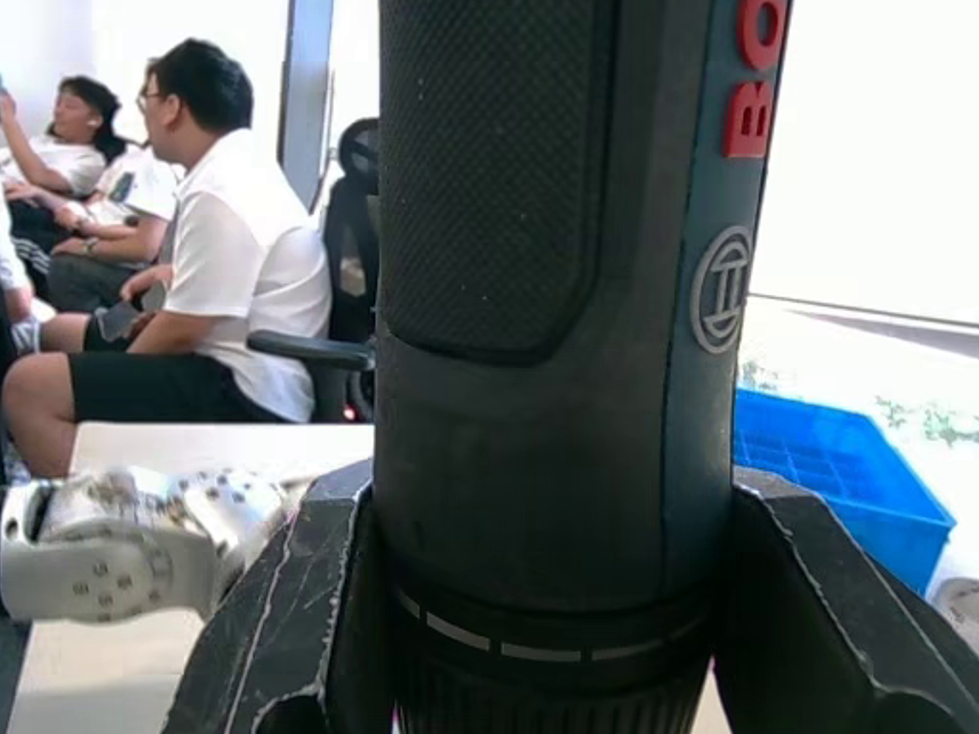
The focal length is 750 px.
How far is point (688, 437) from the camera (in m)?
0.07
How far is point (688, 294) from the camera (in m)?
0.06
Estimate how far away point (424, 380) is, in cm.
6.8
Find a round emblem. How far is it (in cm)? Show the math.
Pixel: (721, 290)
Edge pixels: (708, 351), (728, 226)
Span in pixels = √((728 - 708)² + (351 - 226)²) = 127 px
Actual span ≈ 1.1 cm
Distance from the camera = focal length × actual span / span in pixels = 750 × 1.1 / 127 = 6.5 cm
